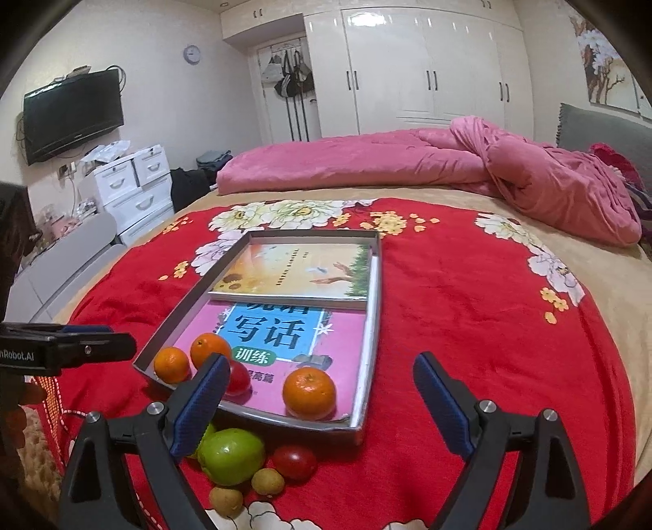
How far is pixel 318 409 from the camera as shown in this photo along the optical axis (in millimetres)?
161

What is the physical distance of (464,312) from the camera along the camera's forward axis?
24.1 cm

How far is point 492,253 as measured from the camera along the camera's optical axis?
1.019ft

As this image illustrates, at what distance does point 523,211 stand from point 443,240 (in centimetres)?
33.1

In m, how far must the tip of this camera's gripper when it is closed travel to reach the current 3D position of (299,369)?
0.063

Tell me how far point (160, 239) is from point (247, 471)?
0.579 metres

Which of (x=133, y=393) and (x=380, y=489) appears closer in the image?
(x=380, y=489)

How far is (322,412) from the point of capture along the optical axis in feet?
0.530

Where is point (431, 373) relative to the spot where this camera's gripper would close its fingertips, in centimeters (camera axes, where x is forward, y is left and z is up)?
(-3.8, -4.3, 0.0)

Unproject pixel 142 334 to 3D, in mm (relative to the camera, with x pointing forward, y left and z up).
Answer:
(286, 259, -70)

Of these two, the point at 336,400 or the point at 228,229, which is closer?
the point at 336,400

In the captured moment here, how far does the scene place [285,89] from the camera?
98.95 inches

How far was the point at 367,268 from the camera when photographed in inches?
12.91

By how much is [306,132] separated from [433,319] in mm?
3386

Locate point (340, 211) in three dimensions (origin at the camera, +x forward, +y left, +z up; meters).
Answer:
(0.497, -0.036, 0.152)

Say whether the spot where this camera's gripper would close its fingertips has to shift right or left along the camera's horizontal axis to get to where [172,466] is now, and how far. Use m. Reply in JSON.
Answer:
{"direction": "left", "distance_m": 0.040}

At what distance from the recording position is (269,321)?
0.896 ft

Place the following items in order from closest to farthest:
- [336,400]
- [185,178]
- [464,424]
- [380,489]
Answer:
1. [464,424]
2. [380,489]
3. [336,400]
4. [185,178]

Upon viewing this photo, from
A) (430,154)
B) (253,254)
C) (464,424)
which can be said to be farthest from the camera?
(430,154)

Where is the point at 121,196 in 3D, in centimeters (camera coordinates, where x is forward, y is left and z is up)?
(100.8, 114.5, 50.4)

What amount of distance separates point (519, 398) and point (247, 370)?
0.242m

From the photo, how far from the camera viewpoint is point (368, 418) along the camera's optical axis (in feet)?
0.565

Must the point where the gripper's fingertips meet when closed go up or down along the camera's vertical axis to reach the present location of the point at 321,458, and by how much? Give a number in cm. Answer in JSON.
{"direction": "down", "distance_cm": 9.1}

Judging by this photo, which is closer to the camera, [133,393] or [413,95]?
[133,393]

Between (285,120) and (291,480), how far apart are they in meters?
3.622

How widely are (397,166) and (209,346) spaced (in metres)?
0.670

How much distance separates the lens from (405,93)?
184.3 cm
